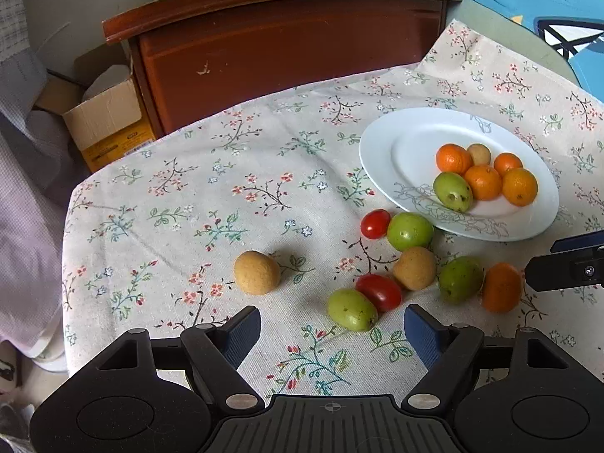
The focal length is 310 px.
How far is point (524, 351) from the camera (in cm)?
7.4
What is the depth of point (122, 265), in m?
0.211
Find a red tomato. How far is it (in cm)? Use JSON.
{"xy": [382, 291], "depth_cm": 18.4}
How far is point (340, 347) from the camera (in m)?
0.177
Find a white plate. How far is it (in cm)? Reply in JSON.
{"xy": [398, 146], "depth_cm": 30.0}
